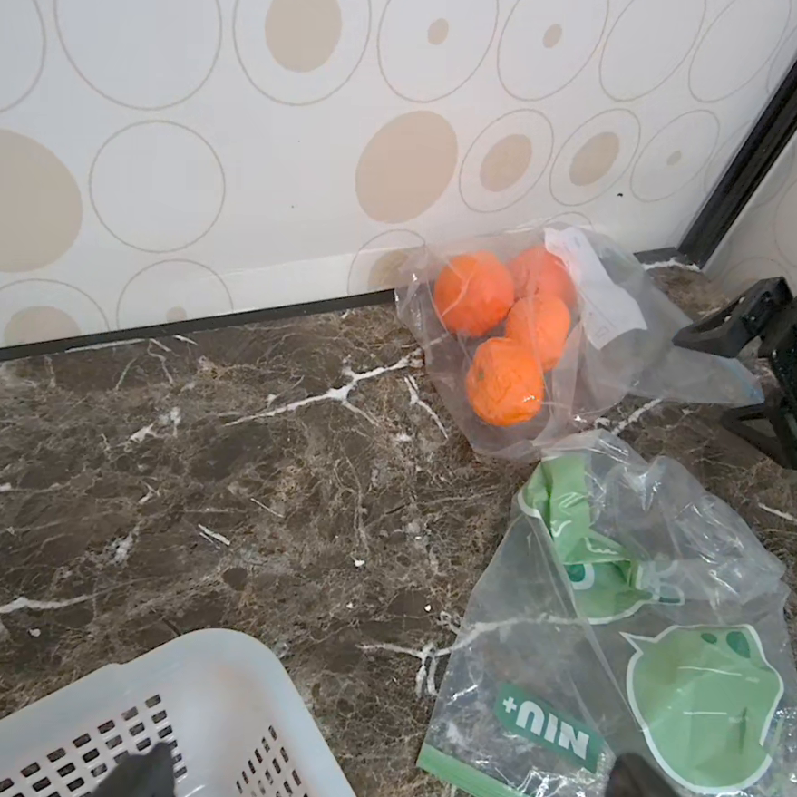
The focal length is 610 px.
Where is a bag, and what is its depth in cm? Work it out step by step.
Pixel: (542, 320)
Edge pixels: (547, 226), (595, 415)
Apparent size = sqrt((595 - 547)**2 + (415 - 226)**2) = 195 px
Real size ~ 17.3 cm
Distance from the camera = focal length * real size / apparent size = 610 * 17.3 / 195 = 54.1 cm
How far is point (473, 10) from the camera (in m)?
0.482
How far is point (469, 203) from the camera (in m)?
0.632
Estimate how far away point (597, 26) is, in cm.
53.4
